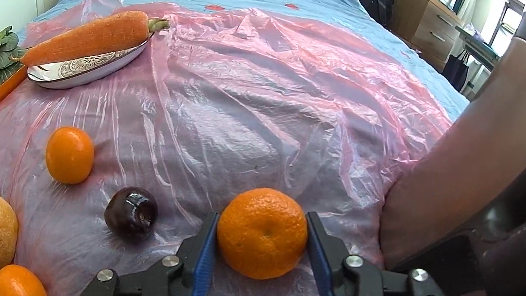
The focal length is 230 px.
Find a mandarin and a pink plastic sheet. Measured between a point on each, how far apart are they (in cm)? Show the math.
Mandarin: at (261, 228), depth: about 9.4 cm
Pink plastic sheet: at (232, 102), depth: about 16.8 cm
Difference in the image plane: about 7.5 cm
Depth difference = 16.8 - 9.4 = 7.4 cm
Total distance = sqrt(difference in the image plane^2 + depth difference^2) = sqrt(7.5^2 + 7.4^2) = 10.5 cm
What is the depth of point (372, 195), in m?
0.146
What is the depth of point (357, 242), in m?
0.124
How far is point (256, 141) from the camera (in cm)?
14.7
